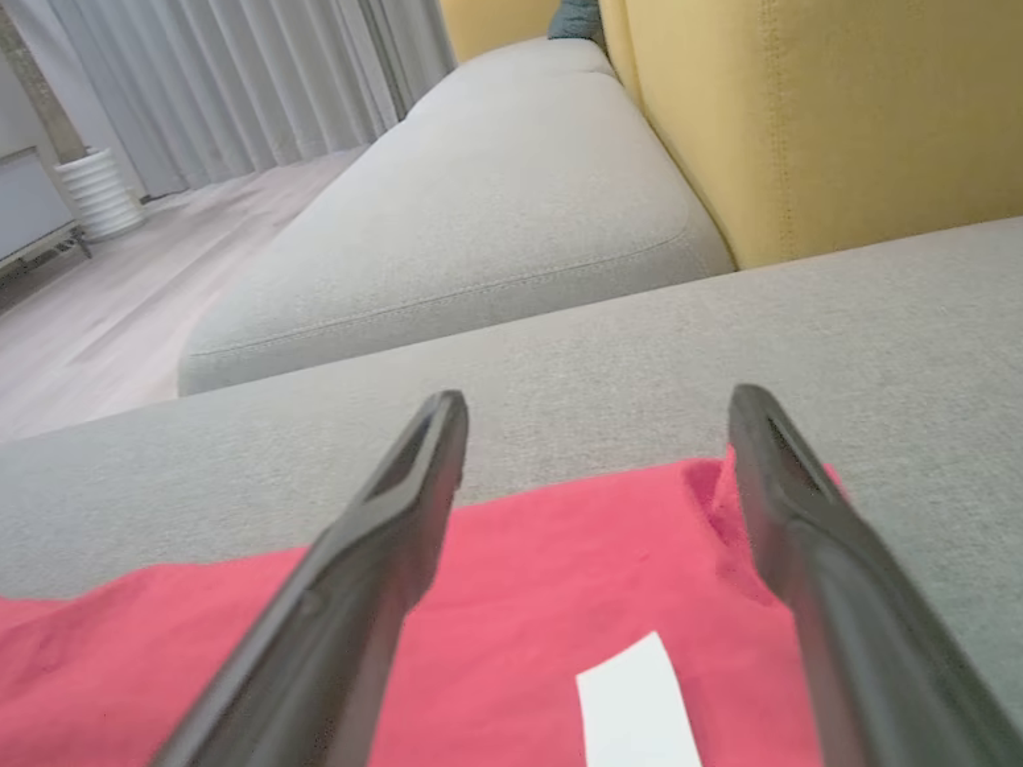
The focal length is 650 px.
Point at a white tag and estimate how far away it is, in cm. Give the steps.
Location: (638, 738)
Opposite edges: (583, 733), (683, 704)
Apparent span = √((683 − 583)² + (733 − 704)²) = 104 px
Physical span ≈ 2.5 cm
Distance from the camera = focal length × physical span / apparent span = 650 × 2.5 / 104 = 15.6 cm
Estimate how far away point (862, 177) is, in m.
0.490
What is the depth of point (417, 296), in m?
0.593
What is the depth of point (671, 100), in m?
0.865
